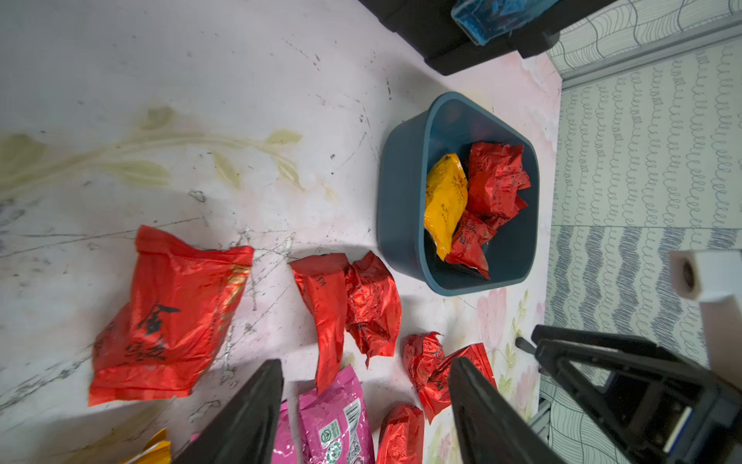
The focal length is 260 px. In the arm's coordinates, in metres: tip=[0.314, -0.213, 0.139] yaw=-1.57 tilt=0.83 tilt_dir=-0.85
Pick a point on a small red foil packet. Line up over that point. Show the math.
Small red foil packet: at (318, 271)
Going straight down, the gripper lands at: (260, 305)
Error right in the image ~ 0.034 m
Error up in the image ~ 0.023 m
Image right, in the arm's axes = (cos(yaw), sin(yaw)) = (cos(-1.57), sin(-1.57)) = (0.001, -1.000)
Image up, in the arm's axes = (-sin(yaw), cos(yaw)) = (1.000, 0.001)
Move = error right * image right + error up * image up = 0.034 * (0.001, -1.000) + 0.023 * (1.000, 0.001) = (0.023, -0.034) m
New position = tip + move = (0.314, -0.213) + (0.023, -0.034) = (0.337, -0.247) m
Length of the move = sqrt(0.023**2 + (-0.034)**2) = 0.041 m
Lined up already (within 0.02 m)? 0.041 >= 0.02, so no
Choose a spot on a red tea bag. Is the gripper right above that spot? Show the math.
Red tea bag: at (375, 305)
Going straight down, the gripper lands at: (260, 305)
Error right in the image ~ 0.081 m
Error up in the image ~ -0.006 m
Image right, in the arm's axes = (cos(yaw), sin(yaw)) = (cos(-1.57), sin(-1.57)) = (0.001, -1.000)
Image up, in the arm's axes = (-sin(yaw), cos(yaw)) = (1.000, 0.001)
Move = error right * image right + error up * image up = 0.081 * (0.001, -1.000) + (-0.006) * (1.000, 0.001) = (-0.006, -0.081) m
New position = tip + move = (0.314, -0.213) + (-0.006, -0.081) = (0.308, -0.294) m
Length of the move = sqrt((-0.006)**2 + (-0.081)**2) = 0.081 m
Lined up (within 0.02 m)? 0.081 >= 0.02, so no
